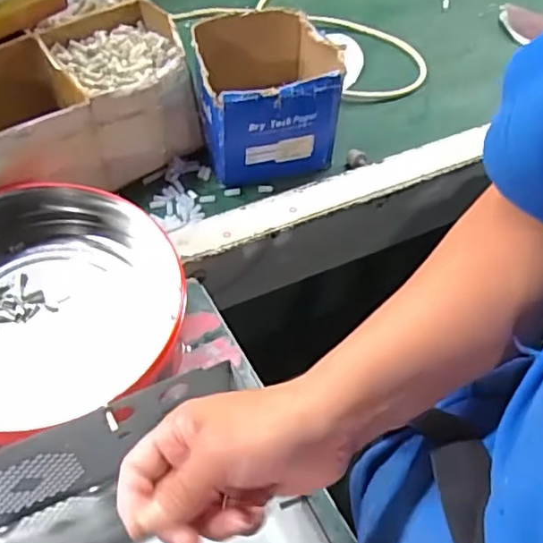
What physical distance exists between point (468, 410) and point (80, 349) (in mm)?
327

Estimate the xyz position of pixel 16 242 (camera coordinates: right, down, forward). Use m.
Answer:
(-0.249, -0.028, 0.572)

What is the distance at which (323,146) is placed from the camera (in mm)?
667

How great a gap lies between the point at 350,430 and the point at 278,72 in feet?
1.69

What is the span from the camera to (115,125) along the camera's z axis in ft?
1.91

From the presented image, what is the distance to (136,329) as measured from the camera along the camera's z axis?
0.54 meters

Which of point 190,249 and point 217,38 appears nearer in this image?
point 190,249

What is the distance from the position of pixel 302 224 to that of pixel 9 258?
29.2 cm

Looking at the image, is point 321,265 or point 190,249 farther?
point 321,265

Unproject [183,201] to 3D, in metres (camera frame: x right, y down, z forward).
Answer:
(-0.094, -0.074, 0.640)

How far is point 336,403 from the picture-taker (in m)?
0.28

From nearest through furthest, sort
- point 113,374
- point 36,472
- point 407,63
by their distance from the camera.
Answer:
1. point 36,472
2. point 113,374
3. point 407,63

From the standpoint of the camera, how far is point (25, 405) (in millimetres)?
486

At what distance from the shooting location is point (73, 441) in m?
0.38

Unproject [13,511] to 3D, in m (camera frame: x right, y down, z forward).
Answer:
(-0.186, 0.173, 0.413)

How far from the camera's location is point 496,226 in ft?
1.05

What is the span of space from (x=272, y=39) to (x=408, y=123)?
0.638ft

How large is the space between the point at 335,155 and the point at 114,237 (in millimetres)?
271

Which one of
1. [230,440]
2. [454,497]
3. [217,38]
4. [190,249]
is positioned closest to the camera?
[230,440]

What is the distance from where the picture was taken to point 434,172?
672 mm

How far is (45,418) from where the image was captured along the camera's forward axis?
0.48 metres

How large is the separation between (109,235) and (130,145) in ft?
0.33

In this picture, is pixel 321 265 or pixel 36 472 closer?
pixel 36 472
